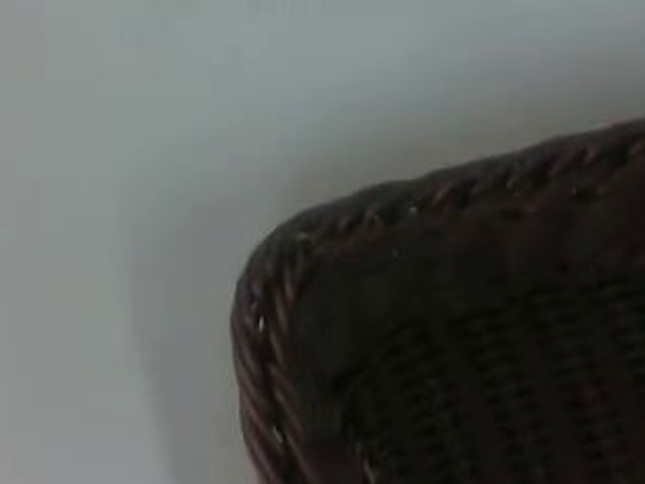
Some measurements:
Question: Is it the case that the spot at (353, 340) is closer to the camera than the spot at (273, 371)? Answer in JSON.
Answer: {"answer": false}

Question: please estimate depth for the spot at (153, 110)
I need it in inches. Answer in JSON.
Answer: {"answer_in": 16.5}

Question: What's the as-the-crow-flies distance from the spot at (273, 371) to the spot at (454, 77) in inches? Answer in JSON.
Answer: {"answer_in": 5.6}

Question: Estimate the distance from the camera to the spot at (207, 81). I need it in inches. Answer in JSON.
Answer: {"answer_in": 16.7}

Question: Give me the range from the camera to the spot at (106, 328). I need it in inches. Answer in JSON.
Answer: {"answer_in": 15.8}

